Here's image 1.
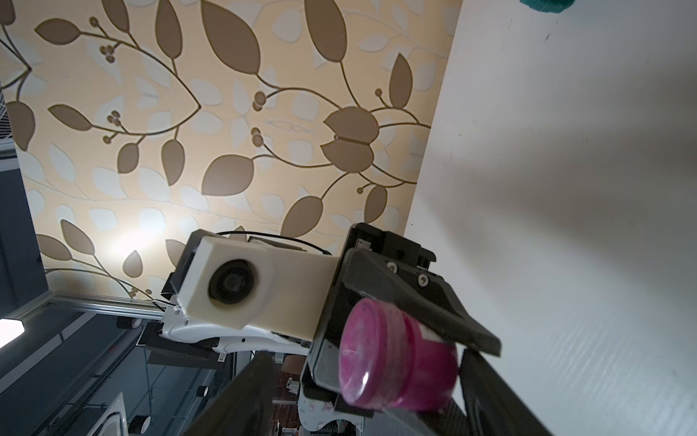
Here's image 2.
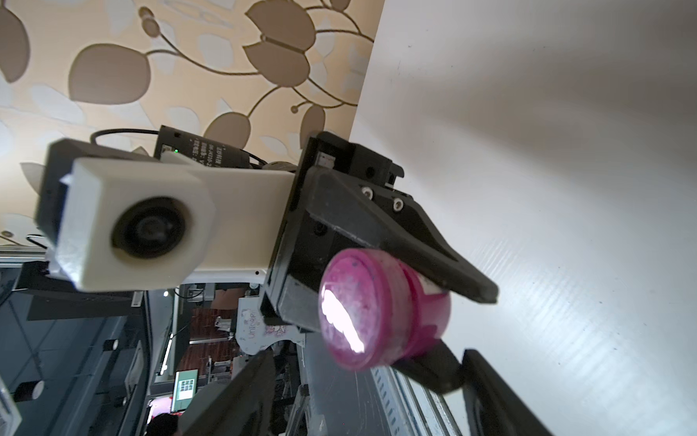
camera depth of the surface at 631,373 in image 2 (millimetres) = 149
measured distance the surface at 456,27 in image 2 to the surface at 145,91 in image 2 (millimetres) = 592
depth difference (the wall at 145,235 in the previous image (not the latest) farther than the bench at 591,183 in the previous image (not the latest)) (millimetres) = 563
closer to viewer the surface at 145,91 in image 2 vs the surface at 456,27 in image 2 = surface at 456,27 in image 2
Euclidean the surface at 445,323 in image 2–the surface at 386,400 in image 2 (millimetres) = 369
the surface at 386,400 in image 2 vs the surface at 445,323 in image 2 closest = surface at 445,323 in image 2
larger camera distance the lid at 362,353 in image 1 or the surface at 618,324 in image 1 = surface at 618,324 in image 1
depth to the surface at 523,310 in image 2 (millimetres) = 211
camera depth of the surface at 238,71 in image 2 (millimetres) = 565
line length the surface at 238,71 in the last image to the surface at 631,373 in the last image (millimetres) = 688
